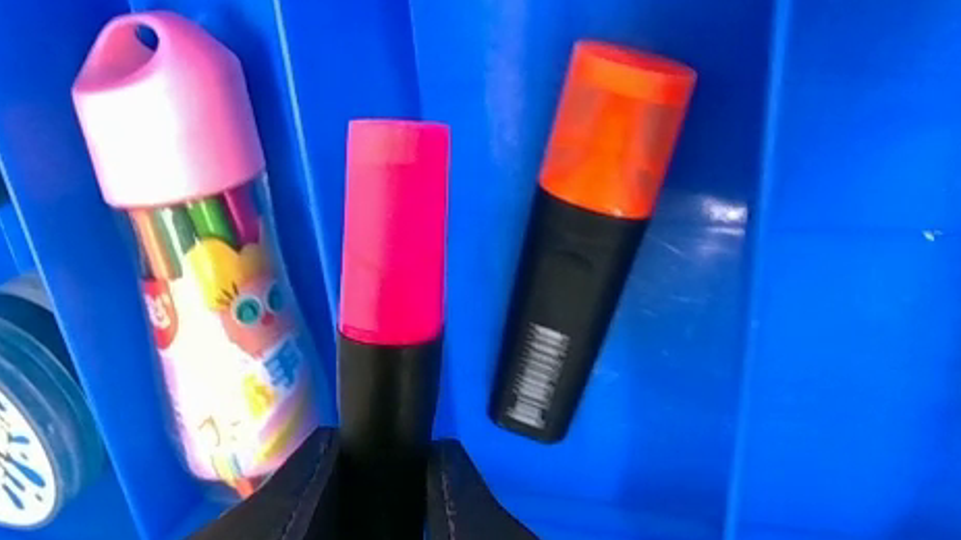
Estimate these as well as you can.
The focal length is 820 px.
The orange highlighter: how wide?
around 1.0 inches
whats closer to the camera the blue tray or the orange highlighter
the orange highlighter
